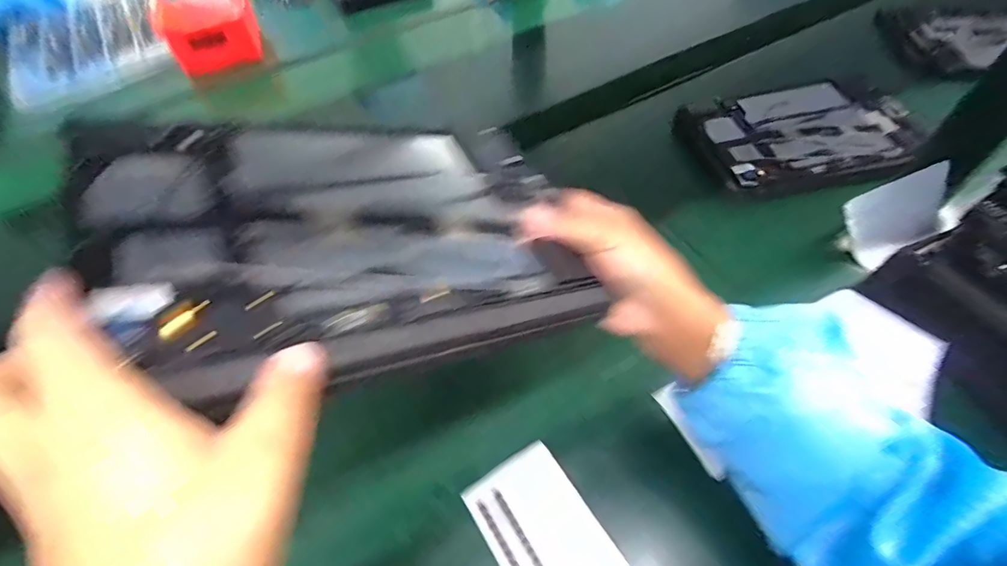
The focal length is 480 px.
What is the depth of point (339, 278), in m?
0.24
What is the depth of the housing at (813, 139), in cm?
57.0
